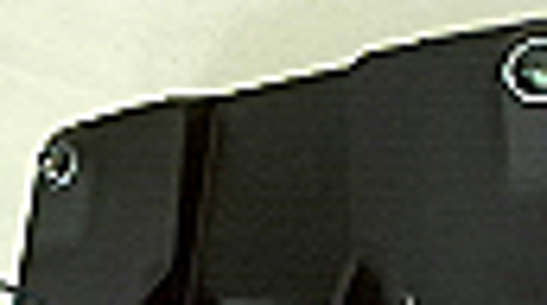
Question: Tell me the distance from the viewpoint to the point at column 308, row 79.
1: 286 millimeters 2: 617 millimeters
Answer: 2: 617 millimeters

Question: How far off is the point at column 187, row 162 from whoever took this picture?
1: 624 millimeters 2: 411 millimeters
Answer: 1: 624 millimeters

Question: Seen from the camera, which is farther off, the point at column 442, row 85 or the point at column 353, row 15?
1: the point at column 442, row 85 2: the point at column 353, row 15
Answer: 2: the point at column 353, row 15

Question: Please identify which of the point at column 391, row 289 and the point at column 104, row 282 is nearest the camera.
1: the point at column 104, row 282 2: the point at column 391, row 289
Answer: 2: the point at column 391, row 289

